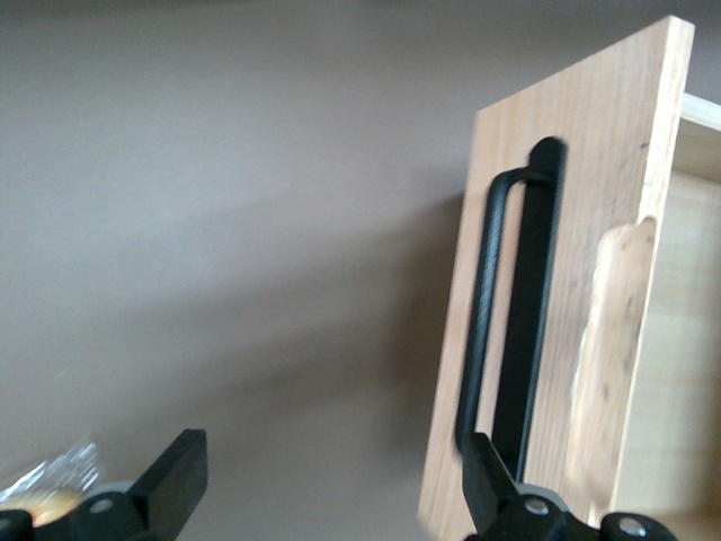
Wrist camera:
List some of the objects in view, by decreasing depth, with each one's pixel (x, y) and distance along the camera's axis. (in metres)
- clear plastic bag: [53, 487], 0.385 m
- wooden cabinet: [628, 404], 0.176 m

